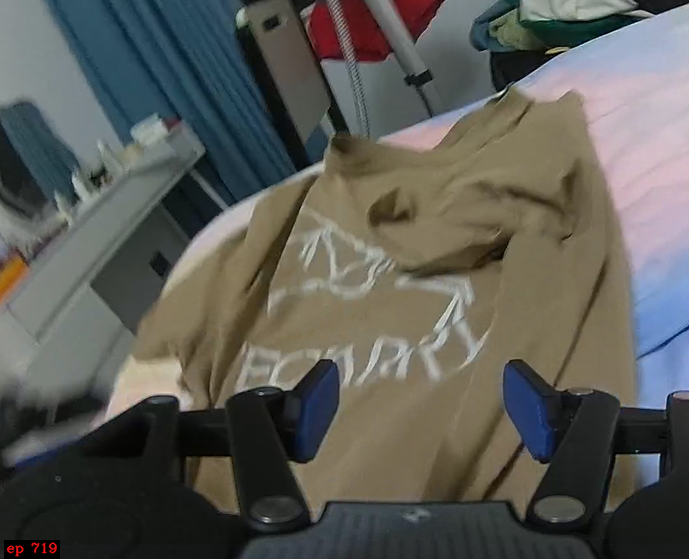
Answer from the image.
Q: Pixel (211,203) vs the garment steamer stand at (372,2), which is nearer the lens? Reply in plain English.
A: The garment steamer stand at (372,2) is nearer the lens.
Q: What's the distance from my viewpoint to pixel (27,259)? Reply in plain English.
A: Somewhere near 1.23 metres.
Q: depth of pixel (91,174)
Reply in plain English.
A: That's 1.78 metres.
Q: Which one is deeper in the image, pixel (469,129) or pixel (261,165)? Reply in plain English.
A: The more distant is pixel (261,165).
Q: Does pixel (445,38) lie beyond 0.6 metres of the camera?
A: Yes.
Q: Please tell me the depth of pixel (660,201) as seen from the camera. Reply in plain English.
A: It's roughly 0.28 metres from the lens.
